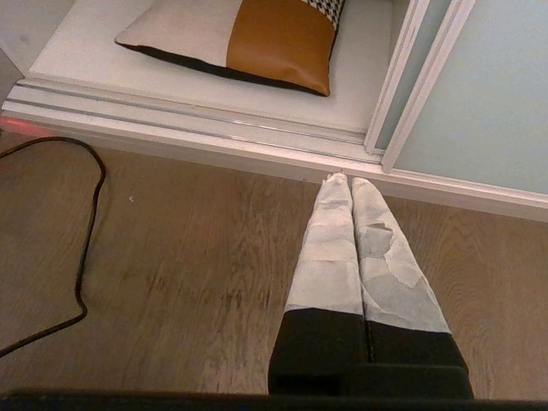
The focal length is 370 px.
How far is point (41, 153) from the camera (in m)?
0.79
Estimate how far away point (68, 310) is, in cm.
66.0
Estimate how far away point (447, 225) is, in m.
0.81
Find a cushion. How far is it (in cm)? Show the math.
Pixel: (252, 40)
Opposite edges: (138, 17), (331, 47)
Apparent size = √((331 - 138)² + (47 - 17)²) = 195 px
Real size ≈ 39.3 cm
Depth = focal length · real size / apparent size = 370 · 39.3 / 195 = 74.6 cm
